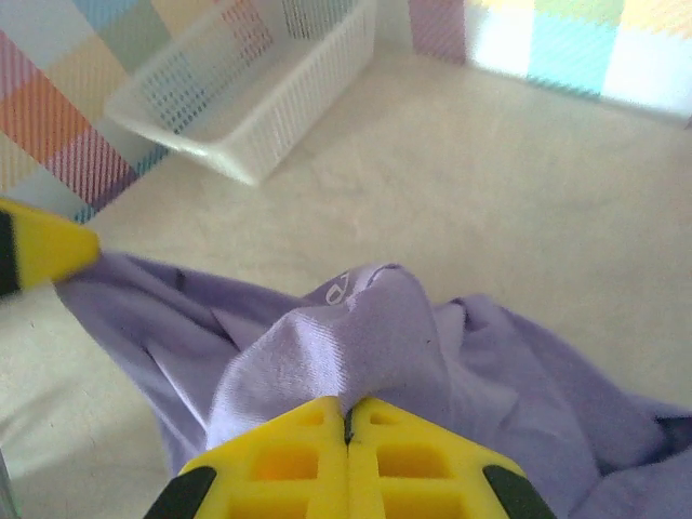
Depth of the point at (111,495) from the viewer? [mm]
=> 376 millimetres
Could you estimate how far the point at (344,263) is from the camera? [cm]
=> 44 centimetres
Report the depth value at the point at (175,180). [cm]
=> 60 centimetres
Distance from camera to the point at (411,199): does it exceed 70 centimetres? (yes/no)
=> no
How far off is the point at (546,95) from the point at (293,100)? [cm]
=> 29 centimetres
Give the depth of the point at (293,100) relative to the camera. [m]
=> 0.49 metres
